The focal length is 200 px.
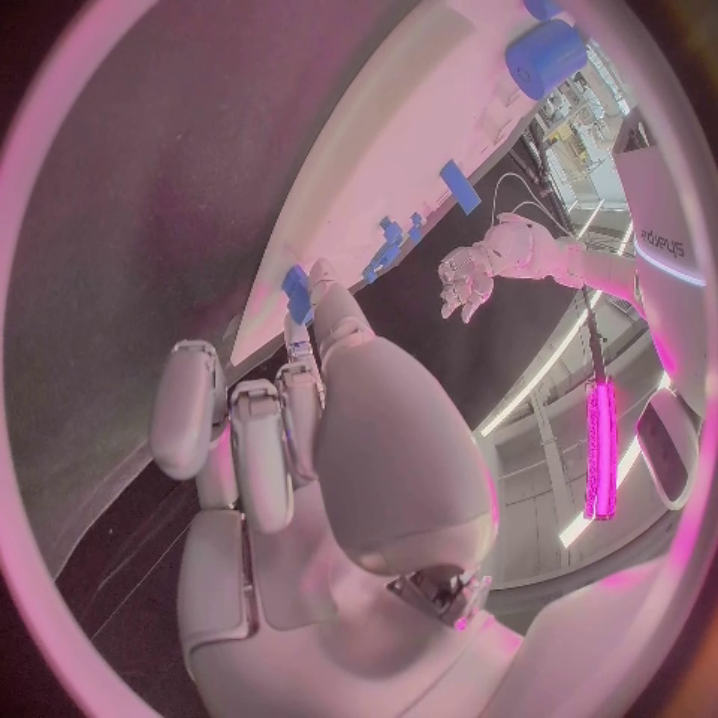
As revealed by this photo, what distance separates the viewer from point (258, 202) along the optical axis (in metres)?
0.07

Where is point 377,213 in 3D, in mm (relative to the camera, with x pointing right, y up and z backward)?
(16, 73, -114)

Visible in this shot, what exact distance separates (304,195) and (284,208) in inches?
0.45

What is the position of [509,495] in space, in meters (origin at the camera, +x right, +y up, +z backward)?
(2.054, -1.437, -1.921)

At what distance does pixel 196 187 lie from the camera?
4.0 centimetres

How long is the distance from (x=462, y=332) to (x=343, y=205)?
4.080 ft

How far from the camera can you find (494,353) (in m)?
1.12

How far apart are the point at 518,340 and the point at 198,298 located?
5.056 feet

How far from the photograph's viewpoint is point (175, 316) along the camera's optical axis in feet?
0.23

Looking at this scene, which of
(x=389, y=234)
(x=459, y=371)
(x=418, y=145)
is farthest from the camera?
(x=459, y=371)

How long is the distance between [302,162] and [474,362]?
1.36 m

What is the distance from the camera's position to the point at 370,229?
0.424ft

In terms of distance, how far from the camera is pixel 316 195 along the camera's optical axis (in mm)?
72

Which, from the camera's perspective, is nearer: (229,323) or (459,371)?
(229,323)

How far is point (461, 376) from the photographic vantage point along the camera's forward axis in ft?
3.90

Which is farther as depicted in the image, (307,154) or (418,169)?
(418,169)

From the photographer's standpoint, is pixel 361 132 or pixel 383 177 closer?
pixel 361 132

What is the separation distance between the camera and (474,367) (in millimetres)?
1162

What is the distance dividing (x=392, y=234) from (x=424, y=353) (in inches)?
44.49

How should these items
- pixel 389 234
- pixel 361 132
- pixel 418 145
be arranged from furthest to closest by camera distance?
1. pixel 389 234
2. pixel 418 145
3. pixel 361 132

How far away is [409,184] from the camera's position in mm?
111

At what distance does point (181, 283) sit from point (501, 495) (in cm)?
311.5

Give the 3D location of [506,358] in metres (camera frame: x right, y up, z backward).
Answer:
(1.027, 0.001, -1.111)
